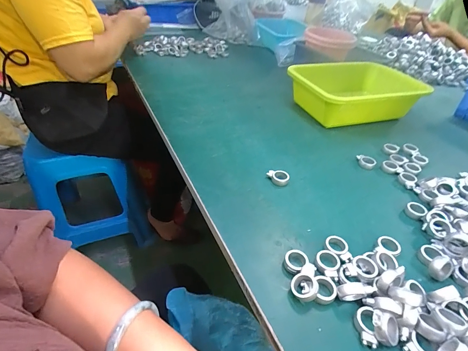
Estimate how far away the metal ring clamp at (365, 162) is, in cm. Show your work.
Edge pixels: (356, 158), (376, 163)
True size ≈ 3.6 cm
Apparent size = sqrt((376 - 356)^2 + (163 - 158)^2) = 21 px
Focal length ≈ 270 px
Depth = focal length * true size / apparent size = 270 * 3.6 / 21 = 46.3 cm
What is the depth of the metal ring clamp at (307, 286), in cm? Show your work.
Edge pixels: (304, 273), (304, 302)
True size ≈ 2.9 cm
Apparent size = 302 - 273 = 29 px
Depth = focal length * true size / apparent size = 270 * 2.9 / 29 = 27.0 cm
